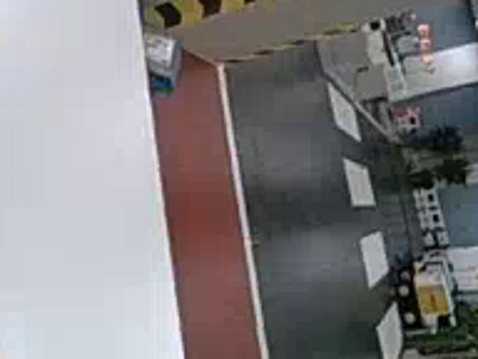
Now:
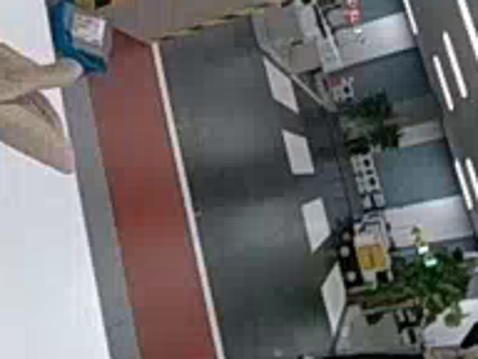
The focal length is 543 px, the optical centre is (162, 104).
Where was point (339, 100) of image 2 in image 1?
[404, 131]
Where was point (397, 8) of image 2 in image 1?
[470, 38]
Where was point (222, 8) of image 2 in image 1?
[296, 33]
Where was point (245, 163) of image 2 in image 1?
[304, 191]
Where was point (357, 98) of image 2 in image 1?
[423, 130]
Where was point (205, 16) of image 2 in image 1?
[276, 41]
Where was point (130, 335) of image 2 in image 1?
out of view
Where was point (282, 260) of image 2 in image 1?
[338, 294]
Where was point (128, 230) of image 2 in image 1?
[184, 254]
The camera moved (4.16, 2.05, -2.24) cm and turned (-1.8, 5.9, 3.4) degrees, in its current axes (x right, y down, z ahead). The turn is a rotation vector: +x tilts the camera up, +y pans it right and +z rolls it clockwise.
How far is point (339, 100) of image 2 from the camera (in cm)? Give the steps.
Same point in image 1: (404, 131)
Lens distortion: small
Without the rotation = (404, 131) rotated by (1.8, -5.9, -3.4) degrees = (340, 101)
Parallax in x = 340 − 339 = 1 px, too small to triangulate
Depth by eye ≈ 1279.2 cm
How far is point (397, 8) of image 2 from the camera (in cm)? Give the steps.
Same point in image 1: (470, 38)
Lens distortion: small
Without the rotation = (470, 38) rotated by (1.8, -5.9, -3.4) degrees = (397, 9)
Parallax in y = 9 − 8 = 1 px, too small to triangulate
Depth by eye ≈ 1234.5 cm
